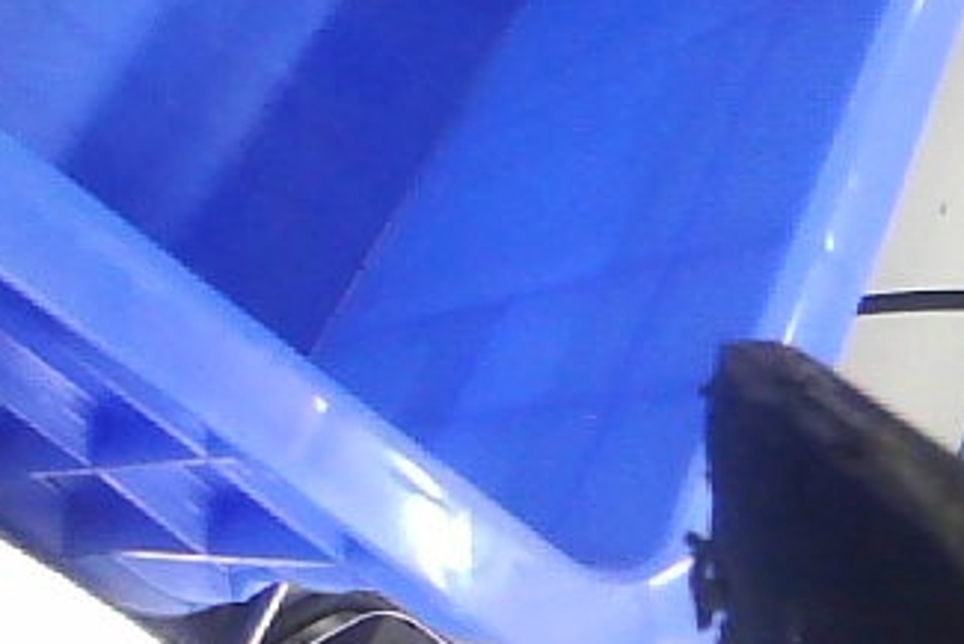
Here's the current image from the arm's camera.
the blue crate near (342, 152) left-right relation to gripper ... right
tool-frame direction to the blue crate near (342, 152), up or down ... down
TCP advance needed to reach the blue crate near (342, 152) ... 10 inches
